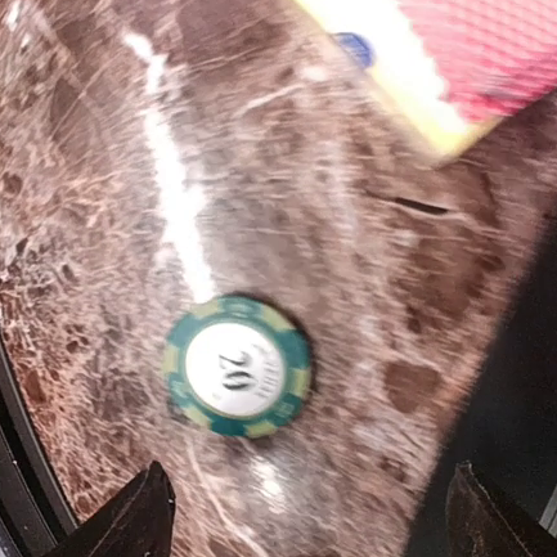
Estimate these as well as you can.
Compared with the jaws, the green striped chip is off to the left.
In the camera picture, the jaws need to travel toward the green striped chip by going up.
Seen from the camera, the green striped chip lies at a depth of five inches.
